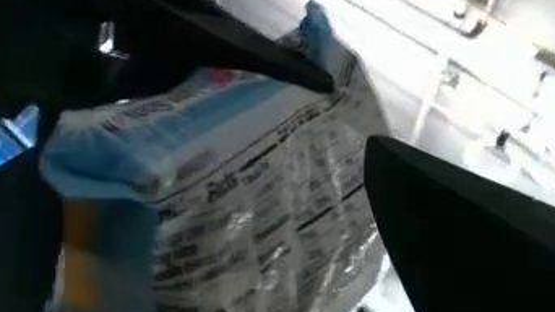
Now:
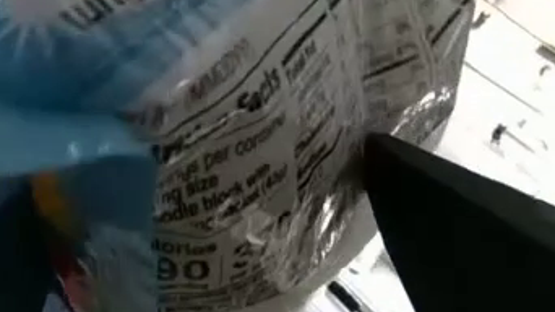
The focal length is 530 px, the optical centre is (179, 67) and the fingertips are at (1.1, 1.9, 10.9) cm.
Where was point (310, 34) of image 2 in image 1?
[264, 156]
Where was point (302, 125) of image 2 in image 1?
[257, 219]
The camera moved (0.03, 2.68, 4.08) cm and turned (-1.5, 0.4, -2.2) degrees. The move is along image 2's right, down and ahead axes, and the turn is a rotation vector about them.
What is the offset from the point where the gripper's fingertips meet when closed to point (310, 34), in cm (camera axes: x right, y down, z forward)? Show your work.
In image 1: (264, 156)
Lens distortion: small
Corrected for the turn = (264, 156) rotated by (1.5, -0.4, 2.2) degrees = (257, 145)
Parallax in y = 145 - 34 = 111 px
Pixels from centre = 145 - 67 = 78 px
Depth = (focal length × move down - pixels from centre × move ahead) / parallax = (530 × 2.68 - 78 × 4.08) / 111 = (1420.4 - 318.24) / 111 = 1102.16 / 111 = 9.9 cm
Right of the camera = (x - centre x) × depth / focal length = (310 - 179) × 9.9 / 530 = 2.4 cm
Down from the camera = (y - centre y) × depth / focal length = (34 - 67) × 9.9 / 530 = -0.6 cm
Offset = (right, down, depth) - fingertips = (2.4, -0.6, 9.9) - (1.1, 1.9, 10.9) = (1.3, -2.5, -1.0) cm
Between the fingers? no
